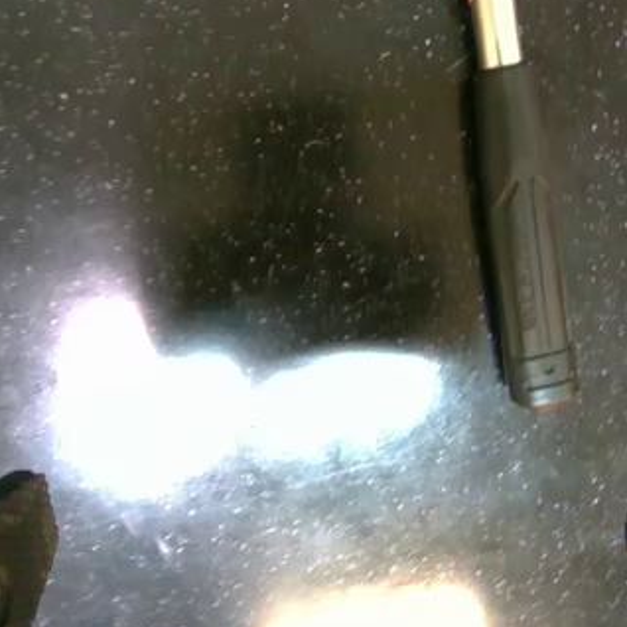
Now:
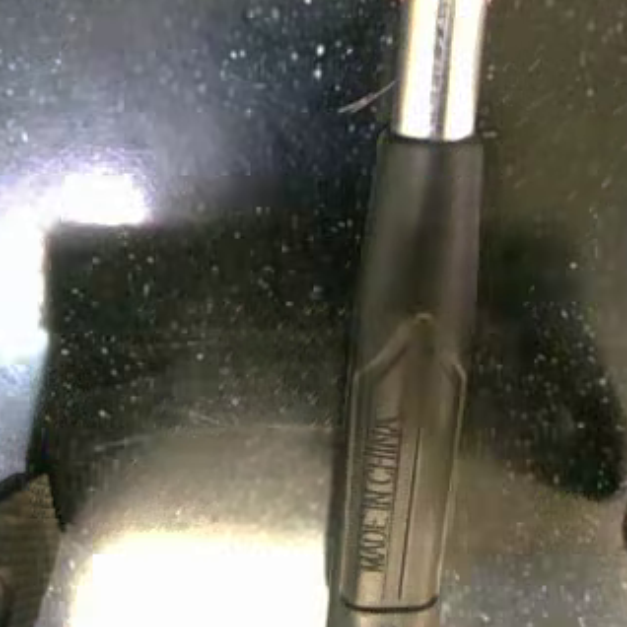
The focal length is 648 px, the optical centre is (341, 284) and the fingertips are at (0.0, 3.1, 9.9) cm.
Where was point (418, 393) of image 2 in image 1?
[531, 206]
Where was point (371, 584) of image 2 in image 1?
[531, 339]
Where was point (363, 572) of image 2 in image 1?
[525, 333]
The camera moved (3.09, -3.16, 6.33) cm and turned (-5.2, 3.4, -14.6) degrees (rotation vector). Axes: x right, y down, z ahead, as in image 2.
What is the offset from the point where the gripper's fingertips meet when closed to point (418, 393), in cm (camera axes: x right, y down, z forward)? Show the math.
In image 1: (531, 206)
Lens distortion: small
Without the rotation = (531, 206) rotated by (5.2, -3.4, 14.6) degrees = (513, 194)
Shift in y = 194 - 393 = -199 px
Pixels from centre = 194 - 284 = -90 px
Depth = (focal length · move down - pixels from centre · move ahead) / shift = (648 · (-3.16) - (-90) · 6.33) / (-199) = (-2047.68 - (-569.7)) / (-199) = -1477.98 / (-199) = 7.4 cm
Right of the camera = (x - centre x) · depth / focal length = (418 - 341) · 7.4 / 648 = 0.9 cm
Down from the camera = (y - centre y) · depth / focal length = (393 - 284) · 7.4 / 648 = 1.2 cm
From the fingertips = (right, down, depth) - fingertips = (0.9, 1.2, 7.4) - (0.0, 3.1, 9.9) = (0.9, -1.9, -2.5) cm
If I closed now, would that point be between the fingertips? no
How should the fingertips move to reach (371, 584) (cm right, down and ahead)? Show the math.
In image 1: (531, 339)
Lens distortion: small
Without the rotation = (531, 339) rotated by (5.2, -3.4, 14.6) degrees = (477, 321)
Shift in y = 321 - 584 = -263 px
Pixels from centre = 321 - 284 = 37 px
Depth = (focal length · move down - pixels from centre · move ahead) / shift = (648 · (-3.16) - 37 · 6.33) / (-263) = (-2047.68 - 234.21) / (-263) = -2281.89 / (-263) = 8.7 cm
Right of the camera = (x - centre x) · depth / focal length = (371 - 341) · 8.7 / 648 = 0.4 cm
Down from the camera = (y - centre y) · depth / focal length = (584 - 284) · 8.7 / 648 = 4.0 cm
From the fingertips = (right, down, depth) - fingertips = (0.4, 4.0, 8.7) - (0.0, 3.1, 9.9) = (0.4, 0.9, -1.2) cm
If I closed now, would that point be between the fingertips? yes
